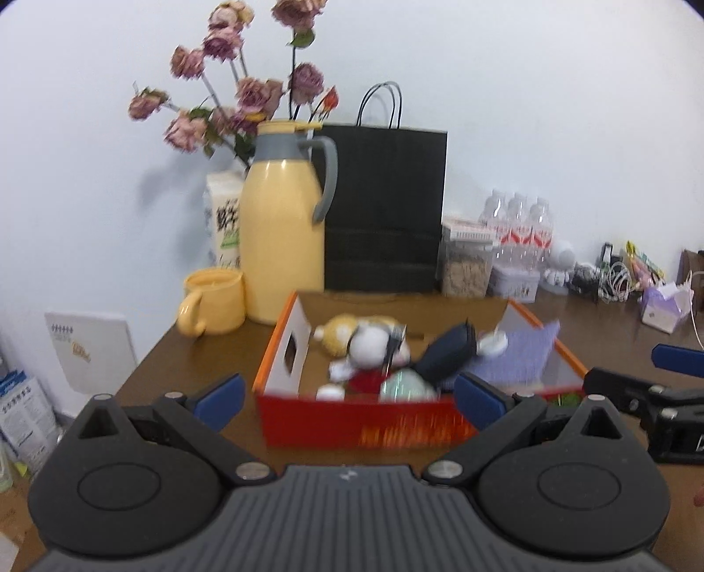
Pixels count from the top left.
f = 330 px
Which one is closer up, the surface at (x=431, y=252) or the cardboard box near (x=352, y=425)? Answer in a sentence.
For the surface at (x=431, y=252) versus the cardboard box near (x=352, y=425), closer to the camera is the cardboard box near (x=352, y=425).
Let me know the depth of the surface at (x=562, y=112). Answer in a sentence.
The distance from the camera to the surface at (x=562, y=112) is 60.9 centimetres.
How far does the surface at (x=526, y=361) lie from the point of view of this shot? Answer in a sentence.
The camera is separated from the surface at (x=526, y=361) by 26.0 centimetres.
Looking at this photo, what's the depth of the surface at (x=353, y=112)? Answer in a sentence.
Seen from the camera, the surface at (x=353, y=112) lies at a depth of 62.7 centimetres.
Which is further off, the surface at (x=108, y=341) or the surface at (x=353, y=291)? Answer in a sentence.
Looking at the surface at (x=108, y=341) and the surface at (x=353, y=291), the one further back is the surface at (x=108, y=341).
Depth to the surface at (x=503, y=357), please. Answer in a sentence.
Measured from the camera, the surface at (x=503, y=357) is 28.3 centimetres away.
